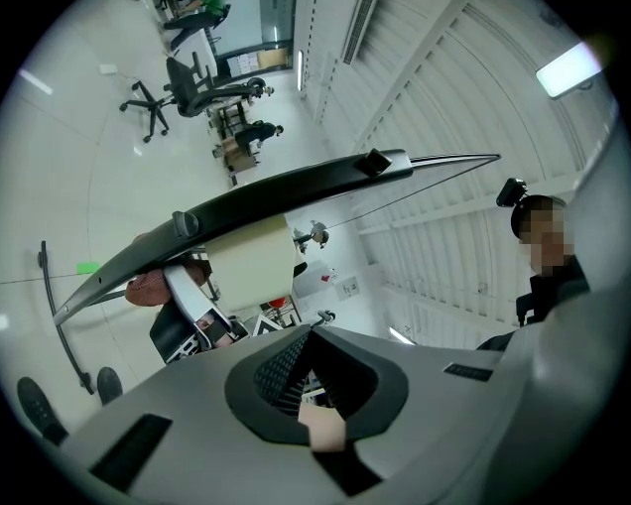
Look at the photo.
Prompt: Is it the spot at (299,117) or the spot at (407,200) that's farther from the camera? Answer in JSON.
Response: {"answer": "spot at (299,117)"}

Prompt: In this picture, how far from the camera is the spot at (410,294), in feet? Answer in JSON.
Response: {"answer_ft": 9.2}

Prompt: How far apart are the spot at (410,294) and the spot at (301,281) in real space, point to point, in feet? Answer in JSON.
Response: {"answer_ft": 7.6}

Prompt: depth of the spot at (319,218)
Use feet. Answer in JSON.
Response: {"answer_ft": 12.2}

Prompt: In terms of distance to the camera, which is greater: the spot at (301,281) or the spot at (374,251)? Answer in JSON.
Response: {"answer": "spot at (374,251)"}

